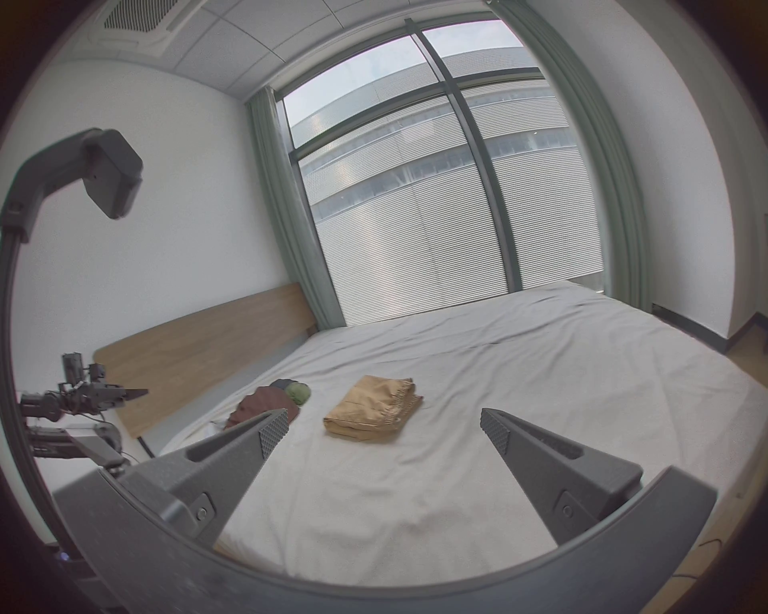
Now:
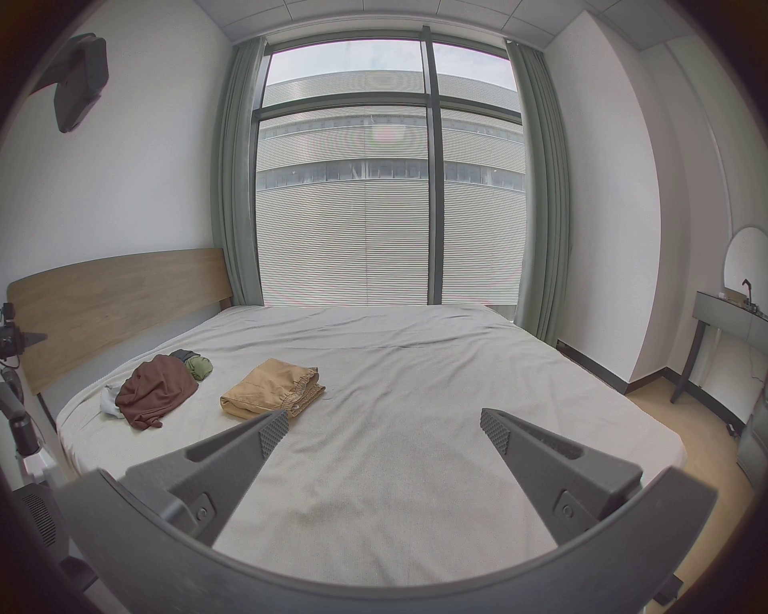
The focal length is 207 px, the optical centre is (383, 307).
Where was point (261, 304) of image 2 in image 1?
[344, 324]
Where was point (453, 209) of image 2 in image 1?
[508, 185]
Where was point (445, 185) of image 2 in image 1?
[493, 164]
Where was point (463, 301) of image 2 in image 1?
[545, 280]
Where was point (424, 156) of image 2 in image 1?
[461, 142]
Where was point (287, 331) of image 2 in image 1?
[375, 347]
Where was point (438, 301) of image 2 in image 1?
[519, 286]
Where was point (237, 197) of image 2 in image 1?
[299, 233]
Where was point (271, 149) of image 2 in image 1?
[316, 182]
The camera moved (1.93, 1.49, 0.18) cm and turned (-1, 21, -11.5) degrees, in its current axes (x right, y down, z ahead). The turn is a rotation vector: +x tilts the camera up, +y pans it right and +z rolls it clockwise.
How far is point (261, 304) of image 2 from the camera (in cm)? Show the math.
In image 1: (344, 324)
Lens distortion: too large to triangulate
Depth ≈ 149.4 cm
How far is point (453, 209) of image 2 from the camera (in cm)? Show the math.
In image 1: (508, 185)
Lens distortion: too large to triangulate
Depth ≈ 137.6 cm
